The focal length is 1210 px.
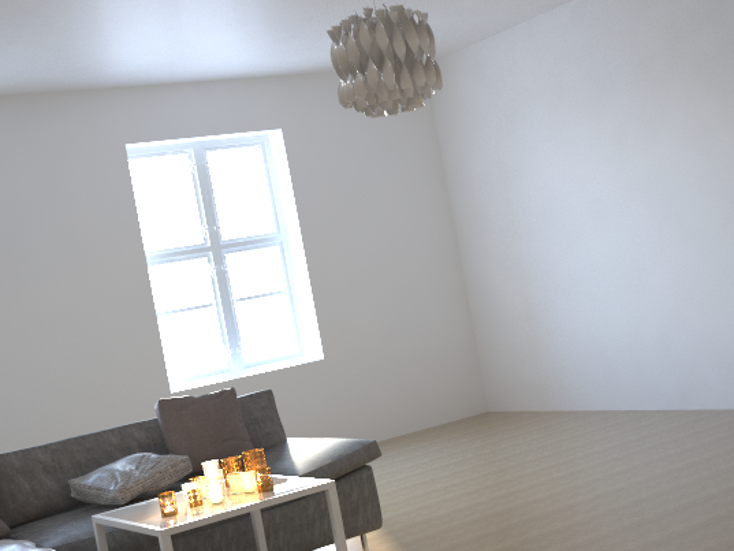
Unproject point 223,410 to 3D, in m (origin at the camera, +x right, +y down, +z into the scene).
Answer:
(-0.68, 0.64, 5.81)

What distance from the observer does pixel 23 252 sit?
25.7ft

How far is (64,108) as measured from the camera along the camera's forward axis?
26.5ft

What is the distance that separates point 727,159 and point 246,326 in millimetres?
3640

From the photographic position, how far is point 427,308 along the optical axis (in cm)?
938

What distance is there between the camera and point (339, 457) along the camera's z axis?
5.35 m

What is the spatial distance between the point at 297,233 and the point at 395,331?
1077mm

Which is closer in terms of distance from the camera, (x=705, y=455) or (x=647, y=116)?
(x=705, y=455)

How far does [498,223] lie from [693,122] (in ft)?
6.96

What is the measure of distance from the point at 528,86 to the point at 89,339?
3.49 meters

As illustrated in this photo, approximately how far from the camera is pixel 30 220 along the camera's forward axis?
7.89 m

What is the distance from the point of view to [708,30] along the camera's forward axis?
7118 millimetres

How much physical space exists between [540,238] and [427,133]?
1.42 meters

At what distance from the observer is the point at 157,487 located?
525 centimetres

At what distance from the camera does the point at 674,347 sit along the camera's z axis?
25.5 ft

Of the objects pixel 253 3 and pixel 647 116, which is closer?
pixel 253 3

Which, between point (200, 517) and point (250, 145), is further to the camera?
point (250, 145)

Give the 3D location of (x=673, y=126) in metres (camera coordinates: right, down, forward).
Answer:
(1.91, -0.93, 7.48)

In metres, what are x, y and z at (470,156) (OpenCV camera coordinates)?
(0.80, -0.91, 9.27)

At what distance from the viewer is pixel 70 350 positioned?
7.94m

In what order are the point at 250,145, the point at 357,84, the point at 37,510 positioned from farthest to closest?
1. the point at 250,145
2. the point at 37,510
3. the point at 357,84

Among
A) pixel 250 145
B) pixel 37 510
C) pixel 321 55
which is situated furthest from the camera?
pixel 250 145

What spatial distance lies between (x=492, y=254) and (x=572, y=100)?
1.51 meters
